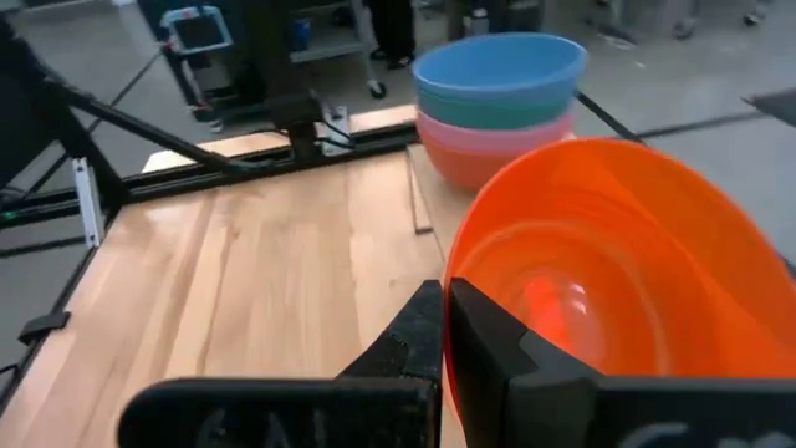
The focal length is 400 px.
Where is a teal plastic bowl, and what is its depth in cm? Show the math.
Location: (474, 113)
Opposite edges: (420, 107), (561, 114)
Span in pixels = sqrt((561 - 420)^2 + (114 - 107)^2) = 141 px
Physical span: about 12.2 cm
Depth = focal length * physical span / span in pixels = 400 * 12.2 / 141 = 34.6 cm
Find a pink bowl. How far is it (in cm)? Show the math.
Location: (465, 141)
Opposite edges: (422, 131), (570, 131)
Span in pixels = 570 - 422 = 148 px
Physical span: about 13.2 cm
Depth = focal length * physical span / span in pixels = 400 * 13.2 / 148 = 35.7 cm
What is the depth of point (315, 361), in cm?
46.5
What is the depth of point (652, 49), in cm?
296.9
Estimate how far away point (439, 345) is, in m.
0.068
